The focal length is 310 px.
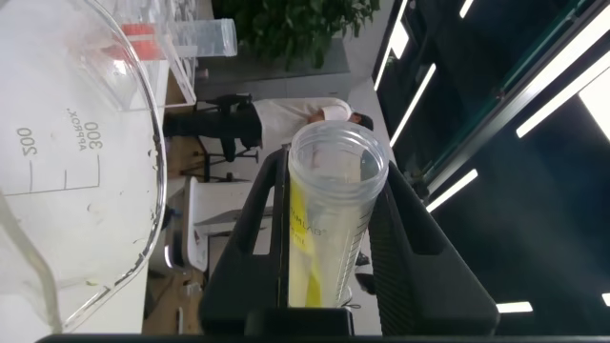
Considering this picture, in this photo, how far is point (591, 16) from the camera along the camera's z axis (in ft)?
7.955

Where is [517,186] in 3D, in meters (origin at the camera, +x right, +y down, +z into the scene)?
(2.615, 0.139, 3.740)

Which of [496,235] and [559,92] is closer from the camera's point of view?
[559,92]

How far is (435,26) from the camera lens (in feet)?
14.085

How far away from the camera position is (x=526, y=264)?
12.475 ft

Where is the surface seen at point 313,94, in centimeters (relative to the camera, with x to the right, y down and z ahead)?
(11.6, -88.7, 343.1)

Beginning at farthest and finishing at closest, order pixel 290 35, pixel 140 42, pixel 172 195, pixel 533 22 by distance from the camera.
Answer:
1. pixel 533 22
2. pixel 290 35
3. pixel 172 195
4. pixel 140 42

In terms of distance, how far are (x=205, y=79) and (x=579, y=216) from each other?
4.105 meters

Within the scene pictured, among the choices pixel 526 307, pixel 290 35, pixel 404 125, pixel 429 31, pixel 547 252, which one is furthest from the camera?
pixel 404 125

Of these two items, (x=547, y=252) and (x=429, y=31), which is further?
(x=429, y=31)

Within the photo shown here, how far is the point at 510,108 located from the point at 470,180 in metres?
1.357

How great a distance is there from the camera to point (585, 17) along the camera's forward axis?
8.073 feet

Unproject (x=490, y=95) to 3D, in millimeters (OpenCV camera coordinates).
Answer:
(2096, -884, 3427)

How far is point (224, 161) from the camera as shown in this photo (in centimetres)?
350.1

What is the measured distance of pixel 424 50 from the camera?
456.4 centimetres

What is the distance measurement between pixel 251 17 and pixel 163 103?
2520 millimetres

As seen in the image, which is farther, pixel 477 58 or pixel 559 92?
pixel 477 58

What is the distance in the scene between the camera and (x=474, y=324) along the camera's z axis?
8.8 cm

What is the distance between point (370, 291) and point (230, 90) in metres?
2.419

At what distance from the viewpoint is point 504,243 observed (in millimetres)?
4037

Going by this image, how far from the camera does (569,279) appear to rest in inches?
133.14

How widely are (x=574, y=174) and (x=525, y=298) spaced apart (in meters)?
1.764

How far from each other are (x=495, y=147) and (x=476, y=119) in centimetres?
57.6
